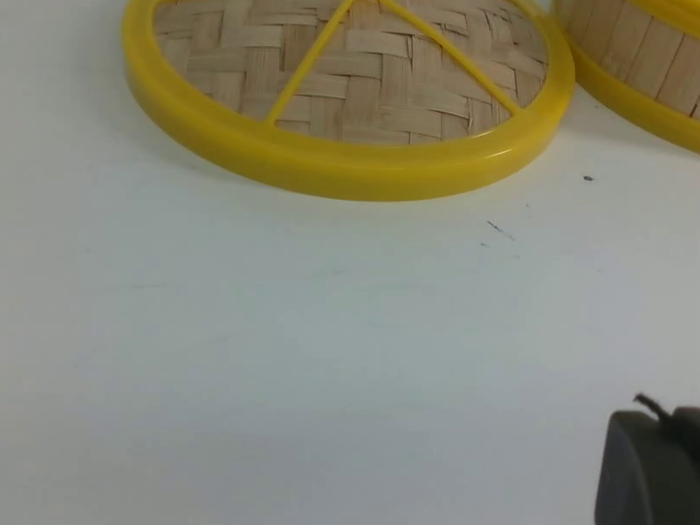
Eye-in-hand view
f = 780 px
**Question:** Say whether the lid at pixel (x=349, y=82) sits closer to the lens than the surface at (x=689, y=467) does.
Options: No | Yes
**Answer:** No

